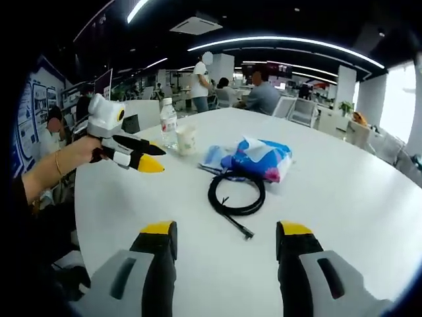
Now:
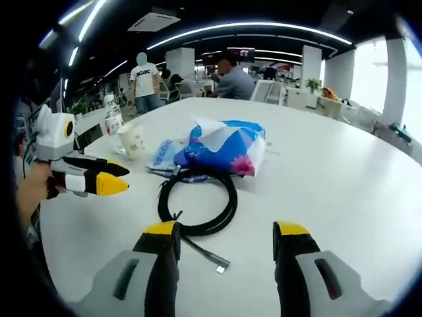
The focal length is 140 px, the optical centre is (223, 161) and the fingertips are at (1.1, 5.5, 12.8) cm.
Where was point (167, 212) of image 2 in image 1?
[215, 197]
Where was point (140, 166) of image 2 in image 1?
[190, 162]
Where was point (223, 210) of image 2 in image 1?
[254, 202]
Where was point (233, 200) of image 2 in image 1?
[262, 197]
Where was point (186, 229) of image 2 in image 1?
[229, 209]
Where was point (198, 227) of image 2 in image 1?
[237, 209]
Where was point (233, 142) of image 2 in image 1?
[269, 157]
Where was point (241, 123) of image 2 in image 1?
[275, 144]
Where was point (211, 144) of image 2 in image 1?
[253, 156]
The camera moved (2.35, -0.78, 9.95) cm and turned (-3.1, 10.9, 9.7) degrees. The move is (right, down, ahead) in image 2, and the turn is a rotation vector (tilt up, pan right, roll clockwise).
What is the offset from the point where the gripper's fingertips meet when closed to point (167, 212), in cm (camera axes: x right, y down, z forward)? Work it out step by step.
Same point in image 1: (215, 197)
Lens distortion: too large to triangulate
Estimated depth ≈ 18.3 cm
Right of the camera ≈ -8.3 cm
Down from the camera ≈ 7.5 cm
From the fingertips = (right, down, depth) - fingertips = (-8.3, 7.5, 18.3) - (1.1, 5.5, 12.8) = (-9.4, 2.0, 5.5) cm
Is that point where the fingertips would close? no
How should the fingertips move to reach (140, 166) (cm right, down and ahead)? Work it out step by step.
Same point in image 1: (190, 162)
Lens distortion: too large to triangulate
Estimated depth ≈ 28.6 cm
Right of the camera ≈ -19.6 cm
Down from the camera ≈ 1.3 cm
From the fingertips = (right, down, depth) - fingertips = (-19.6, 1.3, 28.6) - (1.1, 5.5, 12.8) = (-20.7, -4.2, 15.8) cm
Is that point where the fingertips would close? no
